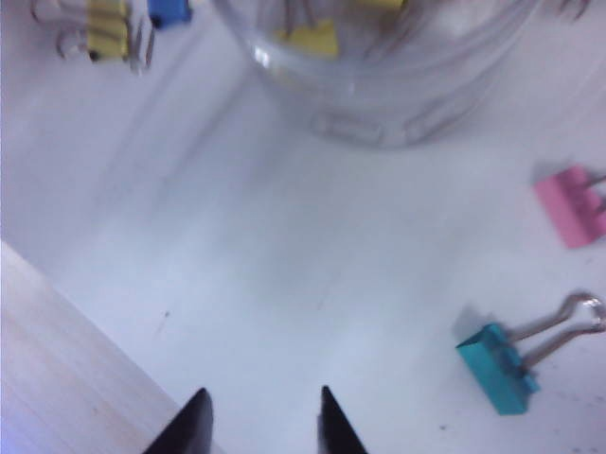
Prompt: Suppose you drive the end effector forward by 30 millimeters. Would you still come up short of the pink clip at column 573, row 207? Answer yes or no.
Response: yes

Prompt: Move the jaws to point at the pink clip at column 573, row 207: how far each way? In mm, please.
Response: right by 96 millimeters / up by 11 millimeters

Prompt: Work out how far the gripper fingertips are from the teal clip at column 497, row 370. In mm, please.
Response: around 81 millimeters

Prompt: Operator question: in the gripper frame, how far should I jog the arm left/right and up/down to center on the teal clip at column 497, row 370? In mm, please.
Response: right by 68 millimeters / down by 29 millimeters

